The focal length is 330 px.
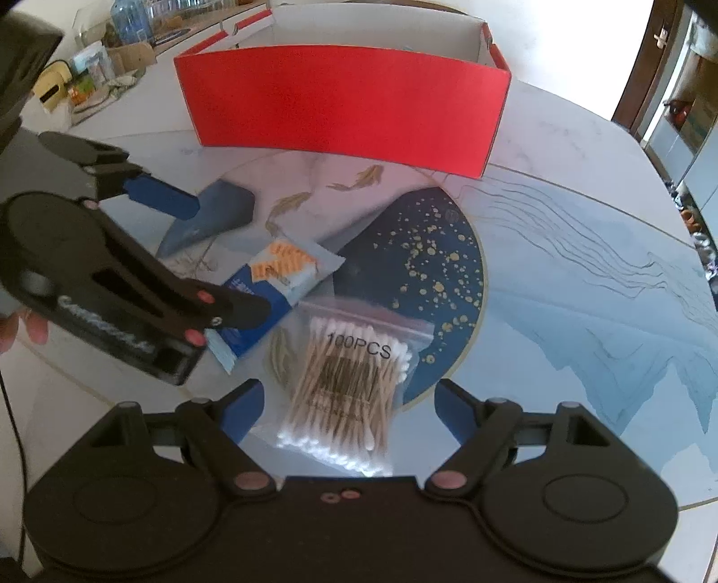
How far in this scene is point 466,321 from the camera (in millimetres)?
194

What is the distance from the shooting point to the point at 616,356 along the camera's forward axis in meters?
0.179

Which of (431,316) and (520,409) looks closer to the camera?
(520,409)

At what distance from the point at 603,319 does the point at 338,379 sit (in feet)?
0.648

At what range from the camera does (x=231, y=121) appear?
0.839 ft

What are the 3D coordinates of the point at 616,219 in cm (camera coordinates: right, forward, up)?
(26.1, 24.4, 8.6)

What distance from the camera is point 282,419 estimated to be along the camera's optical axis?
0.546 ft

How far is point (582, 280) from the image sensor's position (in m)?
0.209

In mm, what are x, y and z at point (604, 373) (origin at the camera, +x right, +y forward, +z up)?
(169, 174, -45)

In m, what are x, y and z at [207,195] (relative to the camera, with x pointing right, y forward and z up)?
(-0.122, 0.253, 0.094)

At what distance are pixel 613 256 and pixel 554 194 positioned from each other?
0.257 feet

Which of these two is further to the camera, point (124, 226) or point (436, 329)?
point (124, 226)

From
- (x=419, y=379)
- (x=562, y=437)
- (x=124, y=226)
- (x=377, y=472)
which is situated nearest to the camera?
(x=562, y=437)

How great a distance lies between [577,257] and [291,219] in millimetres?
225

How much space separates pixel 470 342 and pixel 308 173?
0.184 metres

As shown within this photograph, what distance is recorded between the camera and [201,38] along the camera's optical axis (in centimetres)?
59.2

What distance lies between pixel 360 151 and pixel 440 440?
230 millimetres

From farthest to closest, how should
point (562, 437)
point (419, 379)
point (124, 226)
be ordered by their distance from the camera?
1. point (124, 226)
2. point (419, 379)
3. point (562, 437)

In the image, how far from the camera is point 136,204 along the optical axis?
0.834 ft

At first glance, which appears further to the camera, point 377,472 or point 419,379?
point 419,379

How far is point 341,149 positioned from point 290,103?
0.200ft

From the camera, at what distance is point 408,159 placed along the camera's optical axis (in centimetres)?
25.9

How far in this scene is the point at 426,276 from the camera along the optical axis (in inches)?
8.28
